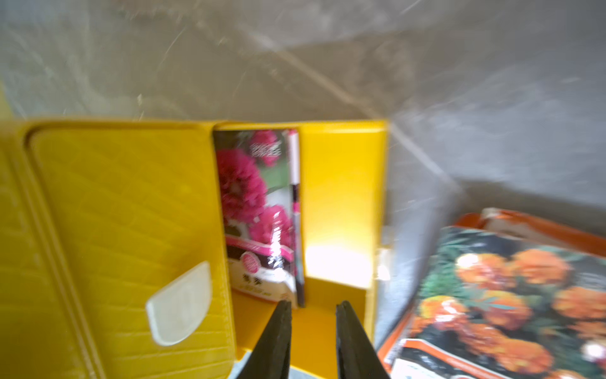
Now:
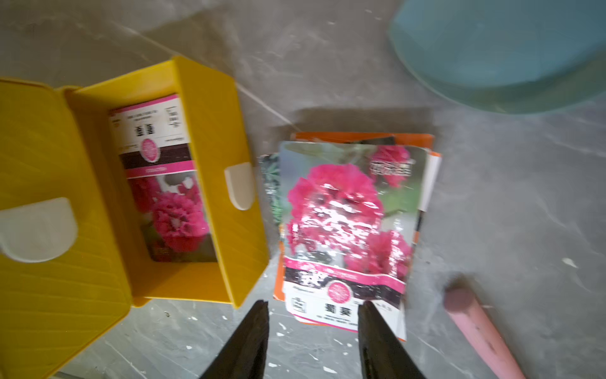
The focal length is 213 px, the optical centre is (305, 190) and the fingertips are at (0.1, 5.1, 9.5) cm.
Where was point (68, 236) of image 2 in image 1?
[204, 304]
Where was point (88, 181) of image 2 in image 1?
[219, 232]
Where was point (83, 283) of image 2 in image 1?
[204, 349]
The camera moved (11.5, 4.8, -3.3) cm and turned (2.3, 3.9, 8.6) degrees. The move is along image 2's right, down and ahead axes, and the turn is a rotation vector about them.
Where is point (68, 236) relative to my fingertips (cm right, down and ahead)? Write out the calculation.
Match in image 1: (204, 304)
Lens distortion: small
Without the rotation = (204, 304) rotated by (-2.3, -3.9, -8.6) degrees = (203, 335)
Shift in x = 203 - 68 = 135 px
Pixels from centre = 203 - 305 = -102 px
Depth = (focal length * move right - pixels from centre * move ahead) / shift = (213 * 11.5 - (-102) * (-3.3)) / 135 = (2449.5 - 336.6) / 135 = 2112.9 / 135 = 15.7 cm
Right of the camera ≈ -17.6 cm
Down from the camera ≈ 3.2 cm
From the fingertips = (right, down, depth) - fingertips = (-17.6, 3.2, 15.7) - (0.1, 5.1, 9.5) = (-17.7, -1.9, 6.2) cm
Between the fingers? no
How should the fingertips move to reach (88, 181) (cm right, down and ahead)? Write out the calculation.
Match in image 1: (219, 232)
Lens distortion: small
Without the rotation = (219, 232) rotated by (-2.3, -3.9, -8.6) degrees = (209, 256)
Shift in x = 209 - 88 = 121 px
Pixels from centre = 209 - 305 = -96 px
Depth = (focal length * move right - pixels from centre * move ahead) / shift = (213 * 11.5 - (-96) * (-3.3)) / 121 = (2449.5 - 316.8) / 121 = 2132.7 / 121 = 17.6 cm
Right of the camera ≈ -18.0 cm
Down from the camera ≈ -0.6 cm
From the fingertips = (right, down, depth) - fingertips = (-18.0, -0.6, 17.6) - (0.1, 5.1, 9.5) = (-18.1, -5.7, 8.1) cm
Between the fingers? no
